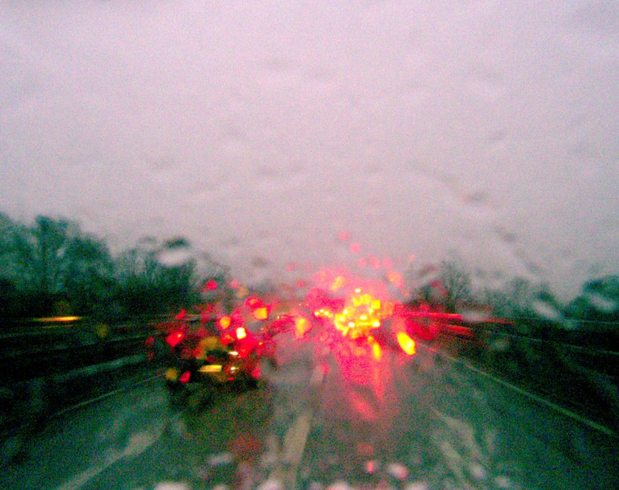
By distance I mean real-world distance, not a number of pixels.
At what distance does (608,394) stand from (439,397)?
268 centimetres

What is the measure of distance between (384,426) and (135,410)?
392cm

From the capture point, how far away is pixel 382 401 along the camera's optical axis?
24.9 feet

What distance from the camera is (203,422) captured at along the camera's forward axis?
24.0 feet

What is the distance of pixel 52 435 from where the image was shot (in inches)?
232

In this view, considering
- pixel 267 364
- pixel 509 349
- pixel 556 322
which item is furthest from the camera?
pixel 509 349

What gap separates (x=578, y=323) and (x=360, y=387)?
13.3 ft

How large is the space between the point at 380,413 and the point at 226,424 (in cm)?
243

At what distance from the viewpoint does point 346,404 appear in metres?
7.49

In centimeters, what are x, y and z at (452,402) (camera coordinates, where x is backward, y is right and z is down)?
(-746, 226, 245)

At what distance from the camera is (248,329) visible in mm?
7952

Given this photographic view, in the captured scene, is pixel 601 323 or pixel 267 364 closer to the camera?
pixel 601 323

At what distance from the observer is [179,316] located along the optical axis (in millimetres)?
7849

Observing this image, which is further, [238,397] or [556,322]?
[556,322]

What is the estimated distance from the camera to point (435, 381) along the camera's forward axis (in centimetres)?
946

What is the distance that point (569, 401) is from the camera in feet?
23.5

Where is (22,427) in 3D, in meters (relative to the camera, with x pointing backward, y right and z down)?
(-6.37, -3.79, 2.39)

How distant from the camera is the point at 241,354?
25.2ft

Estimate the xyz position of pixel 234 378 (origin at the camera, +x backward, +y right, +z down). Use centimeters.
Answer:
(-758, -118, 208)

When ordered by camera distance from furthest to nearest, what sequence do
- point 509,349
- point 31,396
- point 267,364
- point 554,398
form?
point 509,349, point 267,364, point 31,396, point 554,398

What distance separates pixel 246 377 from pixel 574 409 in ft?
16.3

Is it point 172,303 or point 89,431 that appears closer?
point 89,431

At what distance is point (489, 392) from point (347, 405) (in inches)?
104
